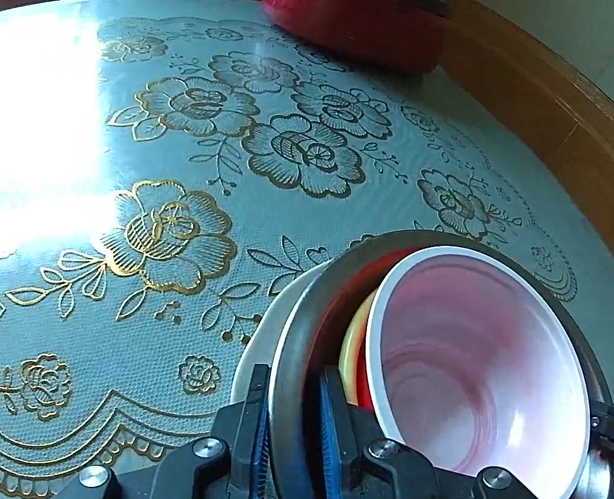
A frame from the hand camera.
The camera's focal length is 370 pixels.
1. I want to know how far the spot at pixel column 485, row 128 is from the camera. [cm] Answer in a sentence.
In camera coordinates, the spot at pixel column 485, row 128 has a depth of 54.3cm.
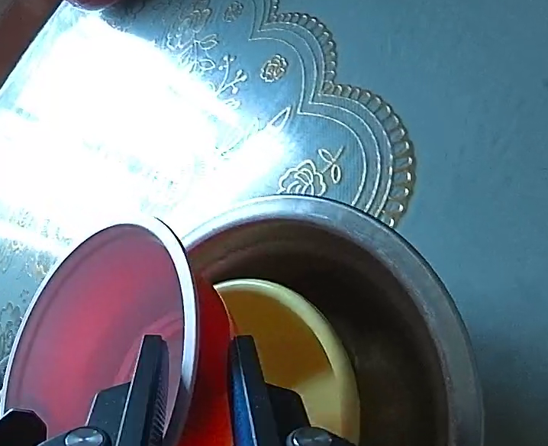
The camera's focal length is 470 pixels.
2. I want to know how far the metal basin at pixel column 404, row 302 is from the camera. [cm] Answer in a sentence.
In camera coordinates, the metal basin at pixel column 404, row 302 has a depth of 14.3cm.
